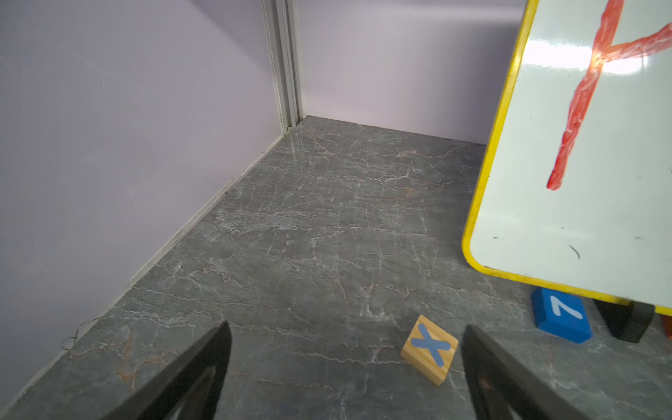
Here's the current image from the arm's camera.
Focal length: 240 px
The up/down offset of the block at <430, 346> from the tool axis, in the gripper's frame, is 7.0 centimeters down.
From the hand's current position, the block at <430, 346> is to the right.
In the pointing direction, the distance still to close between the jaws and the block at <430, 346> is 4.5 centimeters.
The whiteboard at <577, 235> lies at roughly 18.0 centimeters from the camera.
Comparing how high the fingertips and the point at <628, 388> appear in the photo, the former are higher.
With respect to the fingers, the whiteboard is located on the right.
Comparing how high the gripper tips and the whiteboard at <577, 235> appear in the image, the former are lower.
